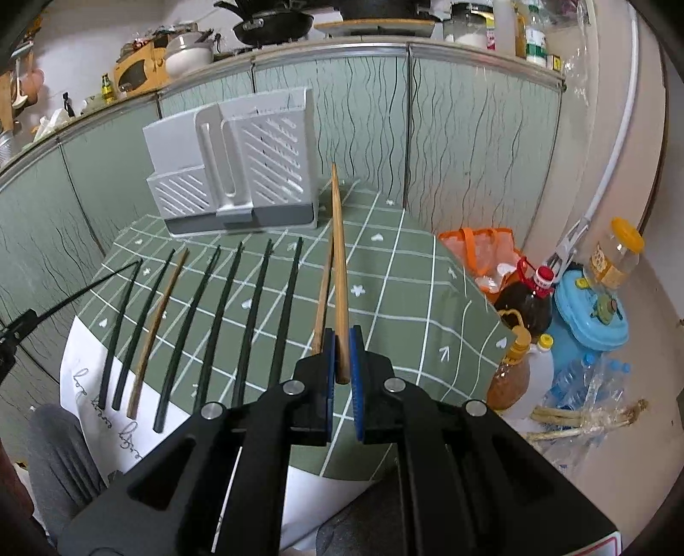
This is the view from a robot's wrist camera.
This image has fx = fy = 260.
For my depth test, please say which of the surface at column 394, row 219 and the light brown wooden chopstick @ column 339, row 257 is the farther object.
The surface at column 394, row 219.
what is distance of the surface at column 390, row 341 to the camera
Approx. 21.9 centimeters.
Next, the distance between the light brown wooden chopstick @ column 339, row 257 and the surface at column 180, row 372.
Approx. 17.9 centimeters.
